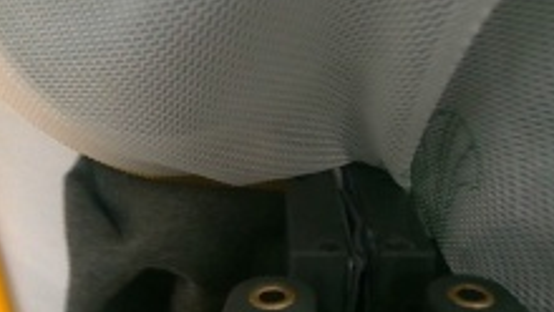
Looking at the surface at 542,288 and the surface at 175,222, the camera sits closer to the surface at 542,288.
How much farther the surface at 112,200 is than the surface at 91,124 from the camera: 0.02 m.
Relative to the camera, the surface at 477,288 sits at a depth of 0.07 m.
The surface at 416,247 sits 0.08 m from the camera.
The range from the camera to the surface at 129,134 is 0.09 m.
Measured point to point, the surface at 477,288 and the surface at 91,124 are 0.06 m apart.
